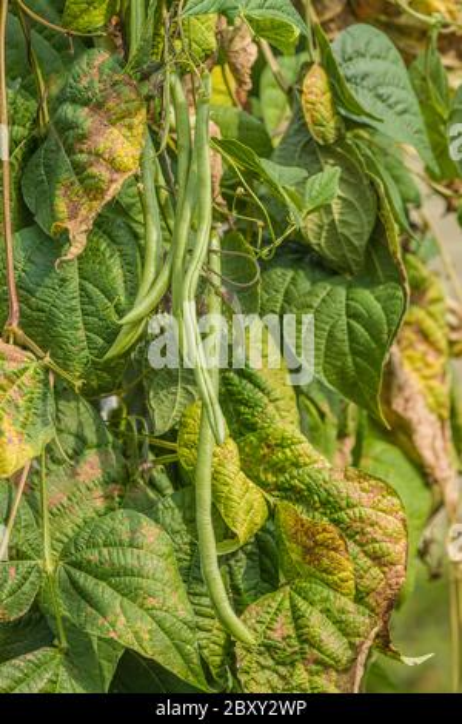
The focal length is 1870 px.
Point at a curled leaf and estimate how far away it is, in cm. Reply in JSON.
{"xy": [322, 490], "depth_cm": 90.4}
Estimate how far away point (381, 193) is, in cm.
98.6
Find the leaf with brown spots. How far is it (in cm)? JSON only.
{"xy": [318, 543], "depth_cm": 89.3}
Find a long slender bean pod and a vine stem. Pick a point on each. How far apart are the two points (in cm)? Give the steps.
Long slender bean pod: at (207, 507), depth ≈ 83.5 cm
Vine stem: at (50, 556), depth ≈ 86.8 cm
Gap in the image plane ≈ 7.8 cm
Depth gap = 86.8 − 83.5 = 3.3 cm
Total distance = √(gap in the image plane² + depth gap²) = √(7.8² + 3.3²) = 8.5 cm
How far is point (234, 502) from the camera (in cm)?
88.1
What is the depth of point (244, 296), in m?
0.950
